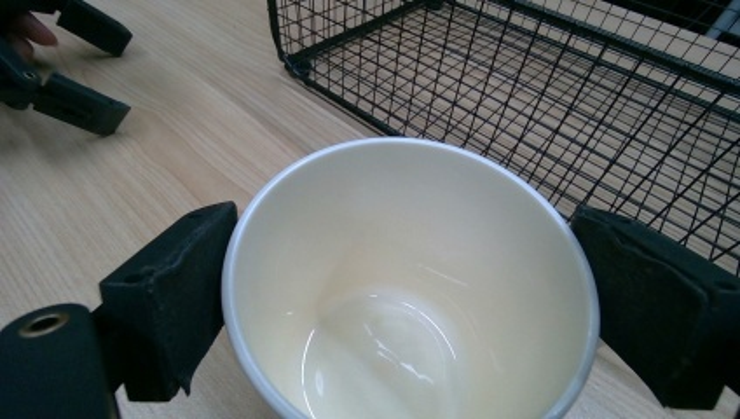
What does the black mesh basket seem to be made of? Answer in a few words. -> Black metal wire
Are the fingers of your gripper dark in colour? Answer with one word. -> Yes
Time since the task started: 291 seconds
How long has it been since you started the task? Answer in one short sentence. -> It has been 291 seconds since the task started.
Tell me how far into the scene the cup seen at (411, 288) sits, measured from the camera. (Unit: inches) A rough figure will do. Don't use digits. -> five inches
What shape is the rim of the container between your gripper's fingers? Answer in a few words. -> Round, like a circle
